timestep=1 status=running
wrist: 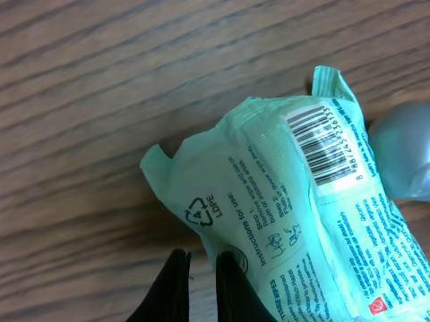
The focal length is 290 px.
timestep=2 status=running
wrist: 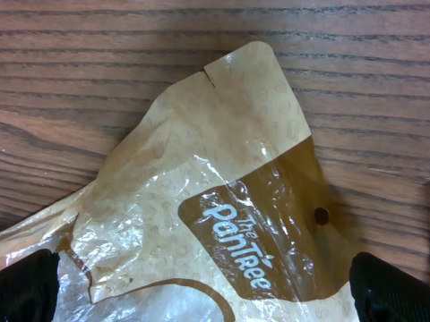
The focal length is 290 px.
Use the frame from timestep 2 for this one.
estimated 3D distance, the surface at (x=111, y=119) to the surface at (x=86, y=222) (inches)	2
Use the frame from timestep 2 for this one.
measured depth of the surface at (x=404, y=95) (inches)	5
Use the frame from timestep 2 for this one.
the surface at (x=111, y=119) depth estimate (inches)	5
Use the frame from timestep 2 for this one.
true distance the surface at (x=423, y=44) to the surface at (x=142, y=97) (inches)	5
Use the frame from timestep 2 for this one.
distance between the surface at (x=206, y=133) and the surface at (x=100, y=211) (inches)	2
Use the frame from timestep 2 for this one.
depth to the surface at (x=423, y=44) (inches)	4
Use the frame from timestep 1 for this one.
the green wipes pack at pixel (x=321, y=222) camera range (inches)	3
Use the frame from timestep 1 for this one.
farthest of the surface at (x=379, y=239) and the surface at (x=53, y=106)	surface at (x=53, y=106)
